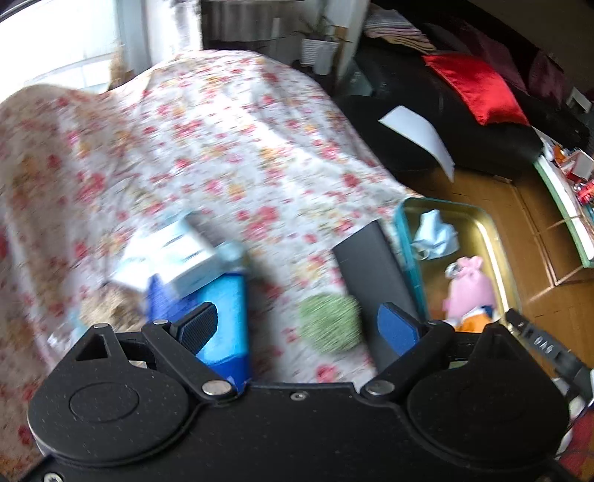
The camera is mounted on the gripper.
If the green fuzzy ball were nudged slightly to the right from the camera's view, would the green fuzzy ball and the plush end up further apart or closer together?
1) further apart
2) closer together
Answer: 2
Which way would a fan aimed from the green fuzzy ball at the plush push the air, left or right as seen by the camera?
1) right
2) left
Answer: 1
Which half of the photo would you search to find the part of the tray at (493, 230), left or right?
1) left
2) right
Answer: 2
